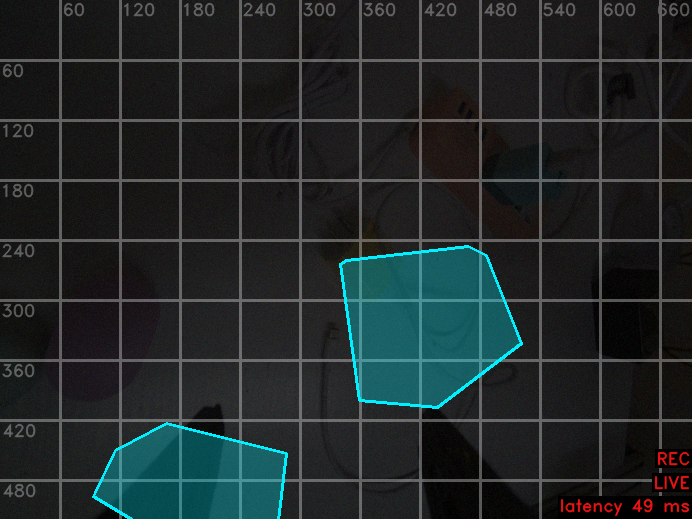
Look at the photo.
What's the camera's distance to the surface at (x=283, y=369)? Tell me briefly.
Looks like 205 mm.
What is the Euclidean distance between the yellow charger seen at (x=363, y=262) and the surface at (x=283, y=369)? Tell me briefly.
Around 92 mm.
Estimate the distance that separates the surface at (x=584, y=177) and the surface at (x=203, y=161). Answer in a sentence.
That's roughly 459 mm.
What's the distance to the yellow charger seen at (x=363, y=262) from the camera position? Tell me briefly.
Roughly 204 mm from the viewpoint.
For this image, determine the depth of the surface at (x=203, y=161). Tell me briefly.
Roughly 171 mm from the viewpoint.
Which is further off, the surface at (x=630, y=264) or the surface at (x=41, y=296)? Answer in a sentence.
The surface at (x=630, y=264), it's more distant.
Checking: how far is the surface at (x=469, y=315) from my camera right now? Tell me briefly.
Roughly 304 mm from the viewpoint.
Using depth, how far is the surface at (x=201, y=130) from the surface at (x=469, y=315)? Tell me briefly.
281 mm or so.
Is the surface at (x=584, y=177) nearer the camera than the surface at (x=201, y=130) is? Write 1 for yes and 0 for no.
0
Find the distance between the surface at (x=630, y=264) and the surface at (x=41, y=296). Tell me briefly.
~634 mm
